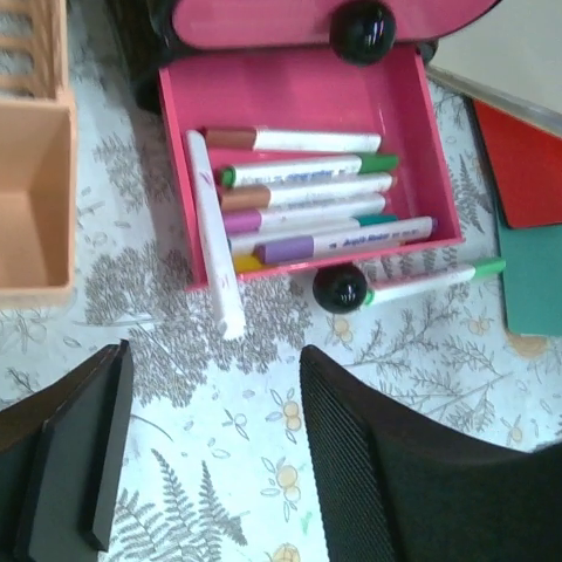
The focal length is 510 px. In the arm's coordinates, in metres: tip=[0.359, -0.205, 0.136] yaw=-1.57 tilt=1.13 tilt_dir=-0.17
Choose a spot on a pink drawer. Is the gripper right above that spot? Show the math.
Pink drawer: pixel (285, 88)
Going straight down, the gripper lands at: (134, 373)
Gap right in the image ≈ 0.084 m
Gap up in the image ≈ 0.175 m
Image right, in the arm's axes = (cos(yaw), sin(yaw)) = (cos(-1.57), sin(-1.57)) = (0.001, -1.000)
Image up, in the arm's axes = (-sin(yaw), cos(yaw)) = (1.000, 0.001)
Move = gap right · image right + gap up · image up = 0.084 · (0.001, -1.000) + 0.175 · (1.000, 0.001) = (0.175, -0.084) m
Goal = tip + move = (0.359, -0.205) + (0.175, -0.084) = (0.534, -0.289) m
Length of the move = √(0.175² + (-0.084)²) = 0.194 m
Lined up (within 0.02 m)? 0.194 ≥ 0.02, so no
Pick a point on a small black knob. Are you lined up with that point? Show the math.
Small black knob: pixel (364, 24)
Going straight down, the gripper lands at: (134, 373)
Gap right in the image ≈ 0.079 m
Gap up in the image ≈ 0.152 m
Image right, in the arm's axes = (cos(yaw), sin(yaw)) = (cos(-1.57), sin(-1.57)) = (0.001, -1.000)
Image up, in the arm's axes = (-sin(yaw), cos(yaw)) = (1.000, 0.001)
Move = gap right · image right + gap up · image up = 0.079 · (0.001, -1.000) + 0.152 · (1.000, 0.001) = (0.152, -0.079) m
Goal = tip + move = (0.359, -0.205) + (0.152, -0.079) = (0.511, -0.284) m
Length of the move = √(0.152² + (-0.079)²) = 0.171 m
Lined up (within 0.02 m)? 0.171 ≥ 0.02, so no
